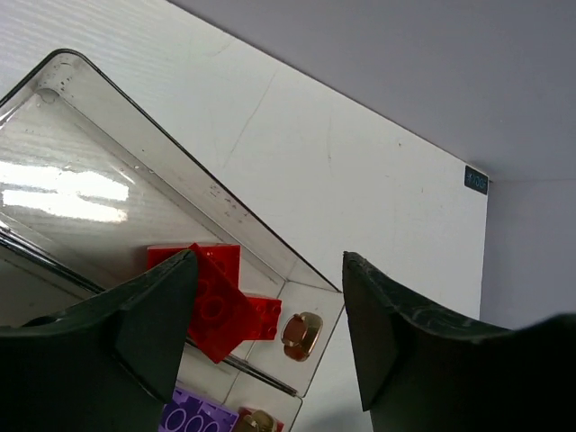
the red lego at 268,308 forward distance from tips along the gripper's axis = 3.8 centimetres.
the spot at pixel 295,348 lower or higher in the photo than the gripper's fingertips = Lower.
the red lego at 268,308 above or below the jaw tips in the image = Below.
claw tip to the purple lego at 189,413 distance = 11.9 centimetres.
